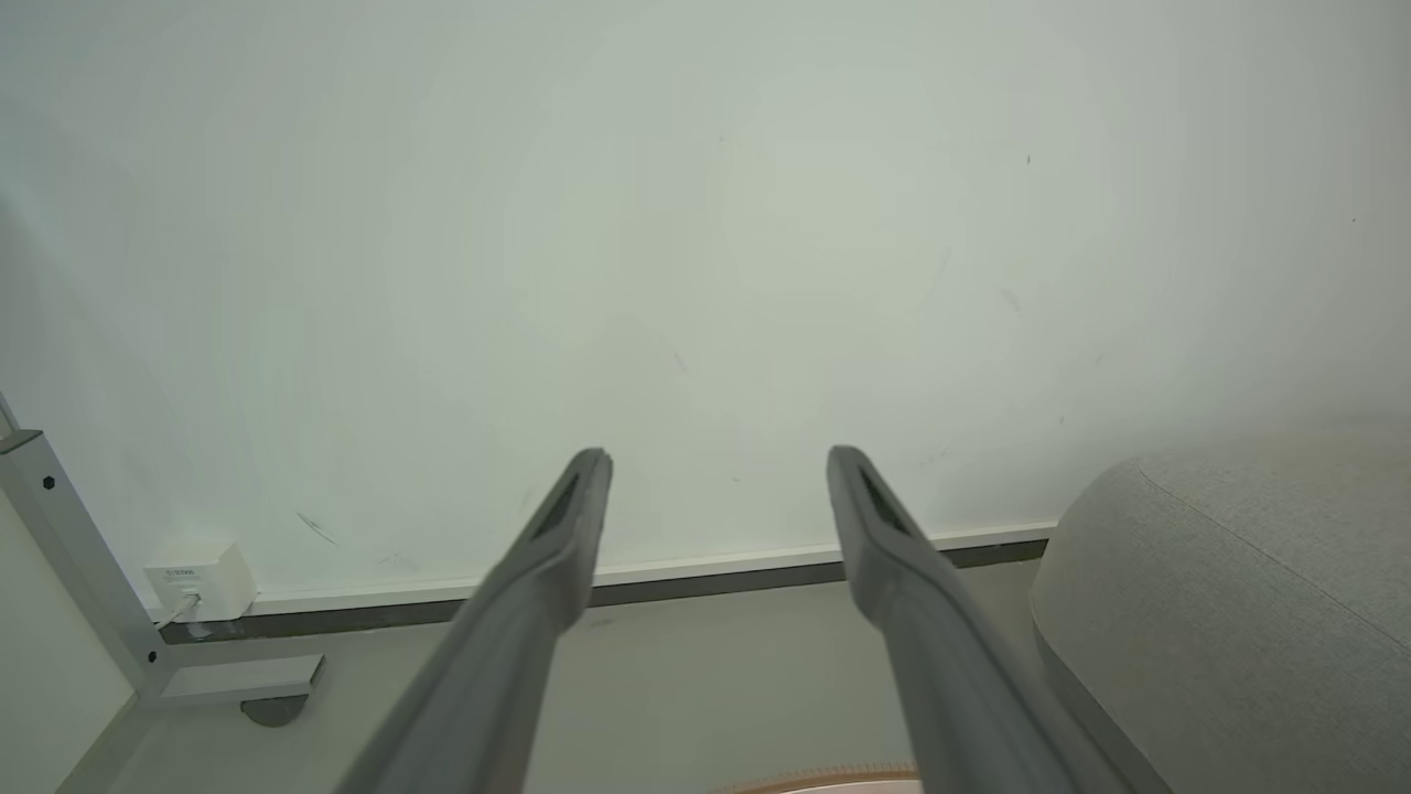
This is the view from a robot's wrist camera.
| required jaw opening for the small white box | 105 millimetres |
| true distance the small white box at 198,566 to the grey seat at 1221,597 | 1055 millimetres |
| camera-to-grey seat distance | 418 millimetres |
